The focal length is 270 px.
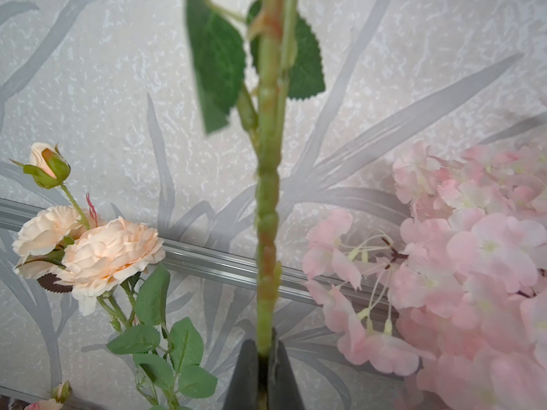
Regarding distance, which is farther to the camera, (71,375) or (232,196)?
(71,375)

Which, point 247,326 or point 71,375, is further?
point 71,375

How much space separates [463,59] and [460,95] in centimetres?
3.8

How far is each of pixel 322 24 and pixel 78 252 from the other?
0.339m

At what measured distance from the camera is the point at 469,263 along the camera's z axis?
0.165 meters

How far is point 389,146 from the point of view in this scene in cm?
36.2

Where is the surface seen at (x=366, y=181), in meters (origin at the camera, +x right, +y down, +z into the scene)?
(0.129, -0.030, 0.379)

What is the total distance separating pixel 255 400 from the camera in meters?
0.068

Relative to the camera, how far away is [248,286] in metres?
0.442

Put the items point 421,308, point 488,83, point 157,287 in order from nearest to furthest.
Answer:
1. point 421,308
2. point 157,287
3. point 488,83

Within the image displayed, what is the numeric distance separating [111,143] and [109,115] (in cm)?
3.8

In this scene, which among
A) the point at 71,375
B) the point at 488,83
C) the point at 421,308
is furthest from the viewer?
the point at 71,375

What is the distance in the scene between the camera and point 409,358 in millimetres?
147

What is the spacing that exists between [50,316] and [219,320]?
0.328m

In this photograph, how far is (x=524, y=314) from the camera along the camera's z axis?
5.57 inches

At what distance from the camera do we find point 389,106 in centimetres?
34.7

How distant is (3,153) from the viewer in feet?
1.299

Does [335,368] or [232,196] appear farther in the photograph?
[335,368]

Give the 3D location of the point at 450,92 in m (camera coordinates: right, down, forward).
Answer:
(0.218, -0.131, 0.338)

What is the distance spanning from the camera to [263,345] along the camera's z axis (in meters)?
0.083

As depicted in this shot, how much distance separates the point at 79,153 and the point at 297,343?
45.9 cm

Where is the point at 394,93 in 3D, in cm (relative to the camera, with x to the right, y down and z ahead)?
(15.3, -13.2, 34.2)

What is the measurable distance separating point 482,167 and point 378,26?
0.202 metres
